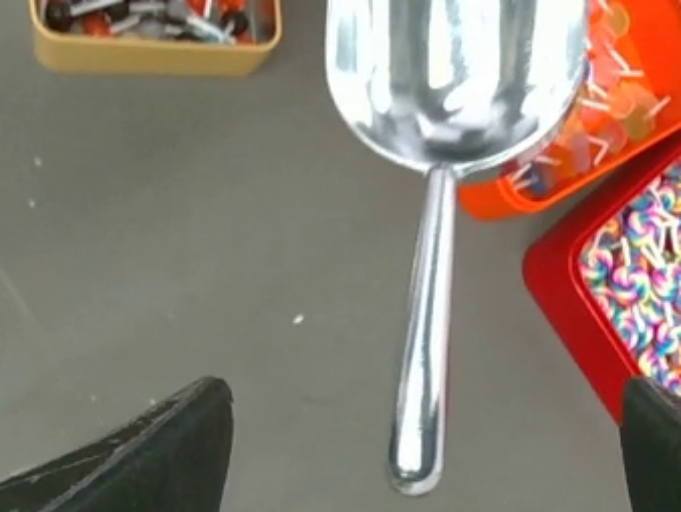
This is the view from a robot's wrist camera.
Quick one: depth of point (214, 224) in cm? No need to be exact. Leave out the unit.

45

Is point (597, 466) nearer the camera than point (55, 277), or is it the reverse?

point (55, 277)

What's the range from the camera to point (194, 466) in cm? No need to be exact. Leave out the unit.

13

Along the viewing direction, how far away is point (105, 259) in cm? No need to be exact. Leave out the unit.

43

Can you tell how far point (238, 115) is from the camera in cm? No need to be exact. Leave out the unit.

46

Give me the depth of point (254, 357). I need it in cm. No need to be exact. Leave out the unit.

45

